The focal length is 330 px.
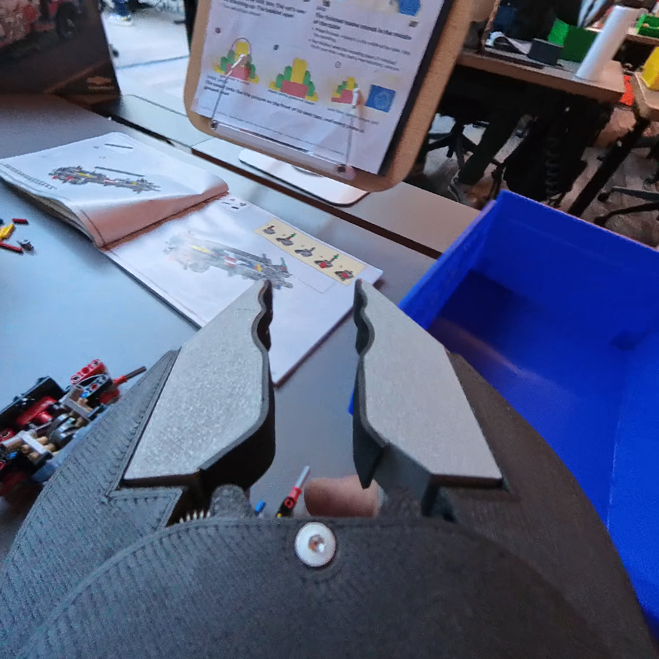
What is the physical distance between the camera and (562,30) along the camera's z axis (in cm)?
138.3

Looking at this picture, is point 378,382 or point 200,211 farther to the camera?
point 200,211

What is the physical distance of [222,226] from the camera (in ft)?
1.342

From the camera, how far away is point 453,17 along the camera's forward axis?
0.351 metres

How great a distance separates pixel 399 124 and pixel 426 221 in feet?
0.489

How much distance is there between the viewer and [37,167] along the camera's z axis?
423 millimetres

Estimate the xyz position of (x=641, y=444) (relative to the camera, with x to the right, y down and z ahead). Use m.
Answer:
(0.245, 0.089, 0.280)

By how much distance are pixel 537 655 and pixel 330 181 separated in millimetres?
560

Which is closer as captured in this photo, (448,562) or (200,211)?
(448,562)

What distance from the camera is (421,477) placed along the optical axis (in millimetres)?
66

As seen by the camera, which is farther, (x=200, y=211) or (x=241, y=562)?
(x=200, y=211)

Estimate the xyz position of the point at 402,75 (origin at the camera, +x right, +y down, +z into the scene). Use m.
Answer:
(0.083, -0.295, 0.377)

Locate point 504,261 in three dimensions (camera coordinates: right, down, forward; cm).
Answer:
(20.7, -8.2, 40.3)

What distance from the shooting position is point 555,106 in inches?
51.84

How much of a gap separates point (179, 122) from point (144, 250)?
0.392 meters

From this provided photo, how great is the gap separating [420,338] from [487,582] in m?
0.062

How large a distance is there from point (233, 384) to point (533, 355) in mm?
359

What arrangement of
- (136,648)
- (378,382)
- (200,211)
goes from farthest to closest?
(200,211) > (378,382) > (136,648)

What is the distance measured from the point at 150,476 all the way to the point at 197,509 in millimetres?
11

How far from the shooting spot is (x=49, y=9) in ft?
1.717

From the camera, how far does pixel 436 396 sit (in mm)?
82

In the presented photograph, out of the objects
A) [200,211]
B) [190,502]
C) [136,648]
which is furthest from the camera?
[200,211]

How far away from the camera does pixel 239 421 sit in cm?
7.3
